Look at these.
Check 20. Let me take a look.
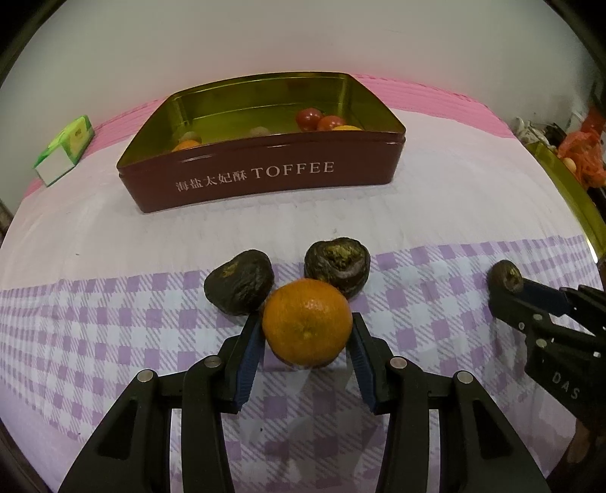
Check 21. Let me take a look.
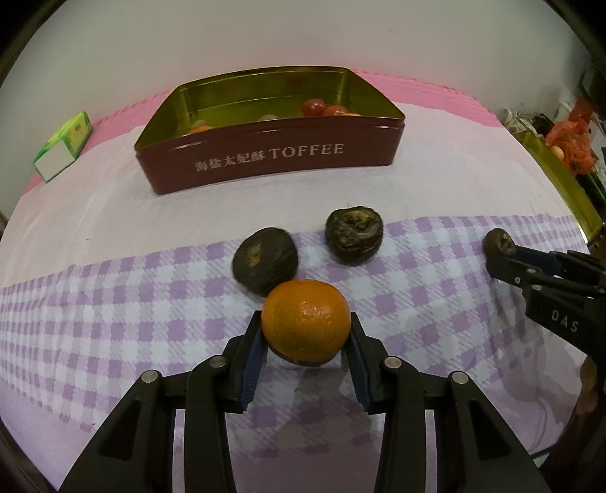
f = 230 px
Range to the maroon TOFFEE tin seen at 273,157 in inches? 6.8 inches.
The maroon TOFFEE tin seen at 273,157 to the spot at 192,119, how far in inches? 7.4 inches.
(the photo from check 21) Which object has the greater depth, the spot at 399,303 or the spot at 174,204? The spot at 174,204.
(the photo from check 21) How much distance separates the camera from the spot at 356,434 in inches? 3.8 inches.
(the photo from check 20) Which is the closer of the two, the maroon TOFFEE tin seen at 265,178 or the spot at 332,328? The spot at 332,328.
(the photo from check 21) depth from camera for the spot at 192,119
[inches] 10.0 inches.
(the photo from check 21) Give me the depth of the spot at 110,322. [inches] 4.6 inches.
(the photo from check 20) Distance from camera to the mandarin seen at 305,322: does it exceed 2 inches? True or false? True.
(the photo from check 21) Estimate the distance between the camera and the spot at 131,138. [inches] 9.4 inches.
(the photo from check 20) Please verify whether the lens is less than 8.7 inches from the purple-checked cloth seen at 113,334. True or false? True.
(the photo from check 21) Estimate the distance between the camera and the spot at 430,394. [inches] 2.4 inches.
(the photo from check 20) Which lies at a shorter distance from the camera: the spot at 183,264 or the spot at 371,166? The spot at 183,264.
